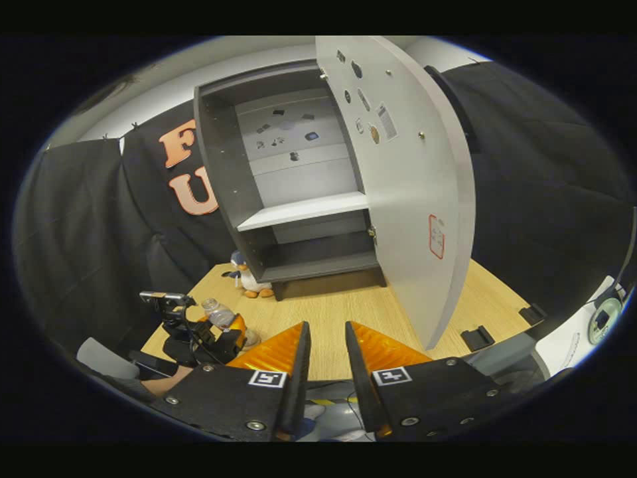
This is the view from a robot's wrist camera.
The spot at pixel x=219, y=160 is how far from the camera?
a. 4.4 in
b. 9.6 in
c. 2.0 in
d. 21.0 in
d. 21.0 in
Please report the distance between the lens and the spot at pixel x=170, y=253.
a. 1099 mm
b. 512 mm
a. 1099 mm
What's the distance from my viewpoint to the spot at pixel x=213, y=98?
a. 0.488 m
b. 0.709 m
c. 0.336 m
a. 0.488 m
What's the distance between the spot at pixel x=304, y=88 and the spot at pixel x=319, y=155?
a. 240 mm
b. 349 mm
b. 349 mm
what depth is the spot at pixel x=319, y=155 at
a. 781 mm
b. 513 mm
a. 781 mm
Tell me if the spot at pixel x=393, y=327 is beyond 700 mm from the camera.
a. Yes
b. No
b. No
